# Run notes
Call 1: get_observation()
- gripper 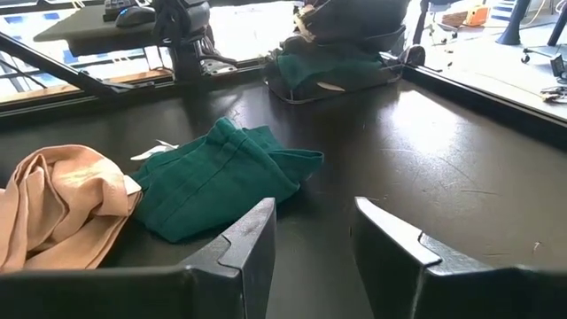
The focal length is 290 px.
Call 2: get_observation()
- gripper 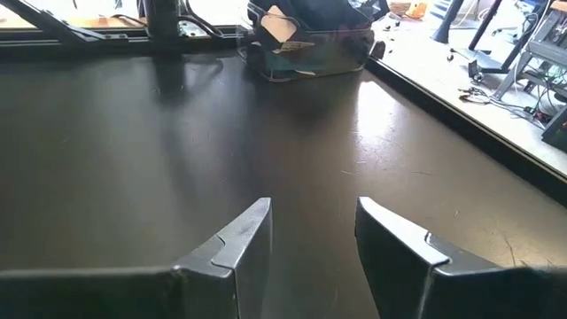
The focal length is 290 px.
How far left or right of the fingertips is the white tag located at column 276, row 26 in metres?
Close to 0.030 meters to the left.
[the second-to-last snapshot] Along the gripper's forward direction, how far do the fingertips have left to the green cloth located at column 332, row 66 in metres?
0.363 meters from the fingertips.
